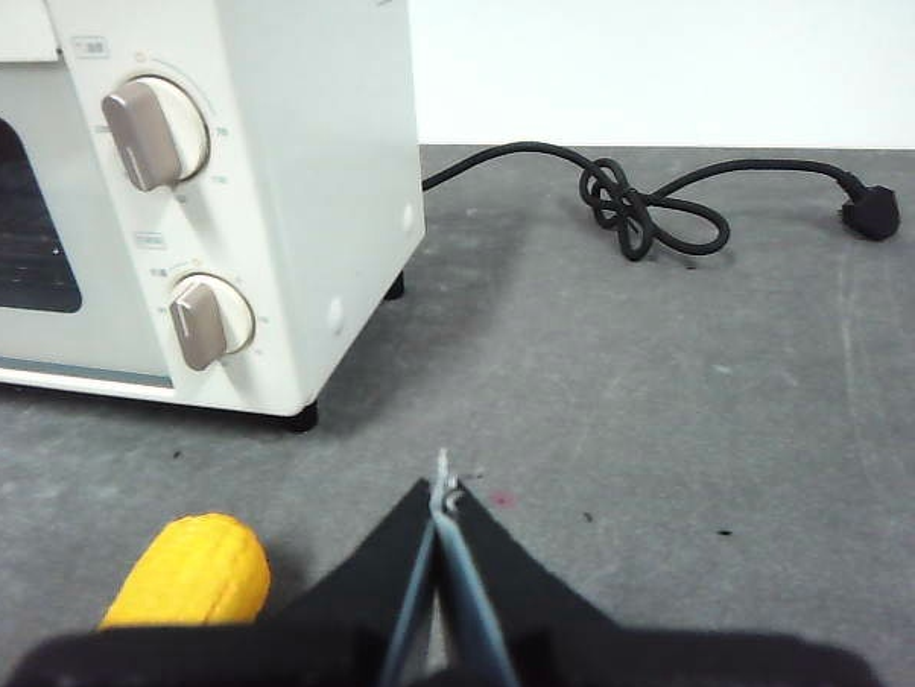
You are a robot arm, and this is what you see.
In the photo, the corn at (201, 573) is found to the left of the gripper.
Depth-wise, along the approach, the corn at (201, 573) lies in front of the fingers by 69 millimetres.
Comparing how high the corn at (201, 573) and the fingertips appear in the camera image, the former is lower.
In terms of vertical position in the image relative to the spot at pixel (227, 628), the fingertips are further up.
